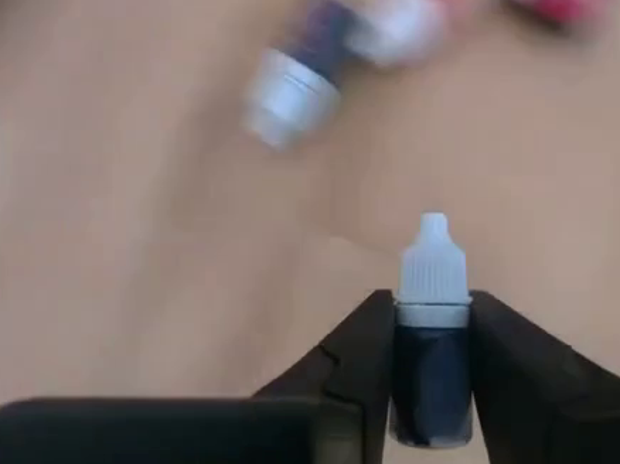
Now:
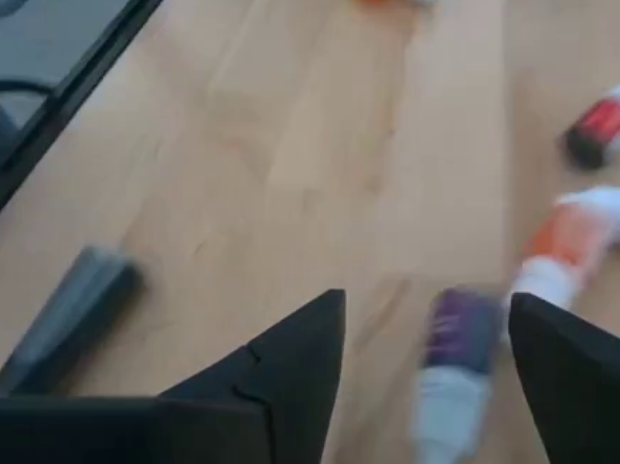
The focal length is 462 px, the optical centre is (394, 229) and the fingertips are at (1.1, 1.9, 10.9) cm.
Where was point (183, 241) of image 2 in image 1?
out of view
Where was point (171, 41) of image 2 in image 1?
out of view
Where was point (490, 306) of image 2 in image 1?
[351, 18]
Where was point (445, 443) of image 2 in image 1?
[282, 117]
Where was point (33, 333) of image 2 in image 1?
out of view
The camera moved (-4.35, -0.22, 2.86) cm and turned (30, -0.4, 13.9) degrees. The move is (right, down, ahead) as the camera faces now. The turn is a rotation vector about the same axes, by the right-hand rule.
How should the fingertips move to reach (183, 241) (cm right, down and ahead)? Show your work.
Same point in image 1: out of view, so can't triangulate
Depth ≈ 16.4 cm
Right of the camera = (x - centre x) * depth / focal length = (183 - 394) * 16.4 / 462 = -7.5 cm
Down from the camera = (y - centre y) * depth / focal length = (241 - 229) * 16.4 / 462 = 0.4 cm
From the fingertips = (right, down, depth) - fingertips = (-7.5, 0.4, 16.4) - (1.1, 1.9, 10.9) = (-8.6, -1.5, 5.5) cm
Would closing now pinch that exact spot? no
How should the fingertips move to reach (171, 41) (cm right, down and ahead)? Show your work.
Same point in image 1: out of view, so can't triangulate
Depth ≈ 24.0 cm
Right of the camera ≈ -11.7 cm
Down from the camera ≈ -9.9 cm
From the fingertips = (right, down, depth) - fingertips = (-11.7, -9.9, 24.0) - (1.1, 1.9, 10.9) = (-12.8, -11.8, 13.1) cm
Would closing now pinch that exact spot? no
